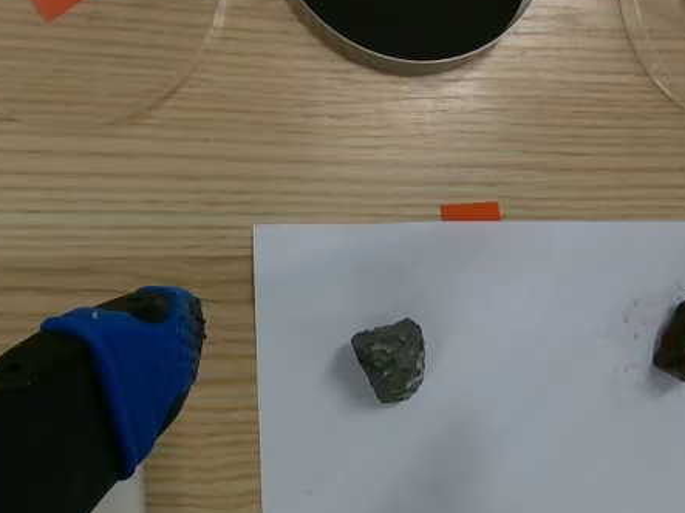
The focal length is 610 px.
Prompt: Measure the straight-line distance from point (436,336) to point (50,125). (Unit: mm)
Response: ~130 millimetres

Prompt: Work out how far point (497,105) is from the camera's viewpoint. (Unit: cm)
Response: ~20.1 centimetres

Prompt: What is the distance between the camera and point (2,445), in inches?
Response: ~2.7 inches

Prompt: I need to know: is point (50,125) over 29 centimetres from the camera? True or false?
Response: false

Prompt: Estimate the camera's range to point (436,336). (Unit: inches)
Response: ~7.6 inches

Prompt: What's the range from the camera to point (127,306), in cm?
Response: ~10.3 centimetres

